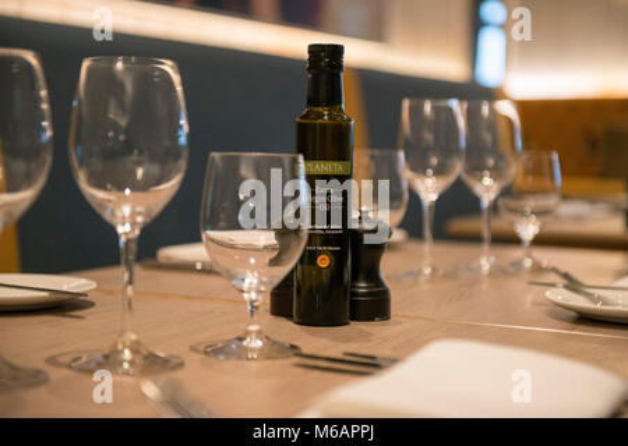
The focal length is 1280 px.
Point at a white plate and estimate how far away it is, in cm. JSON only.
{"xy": [183, 254], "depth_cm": 143.0}
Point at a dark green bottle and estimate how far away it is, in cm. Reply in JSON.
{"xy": [327, 166], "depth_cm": 105.6}
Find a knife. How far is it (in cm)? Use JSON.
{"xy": [586, 294], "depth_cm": 119.1}
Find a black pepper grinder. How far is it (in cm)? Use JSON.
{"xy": [369, 276], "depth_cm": 112.7}
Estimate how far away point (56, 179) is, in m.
1.842
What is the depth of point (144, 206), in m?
0.912
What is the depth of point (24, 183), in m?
0.887
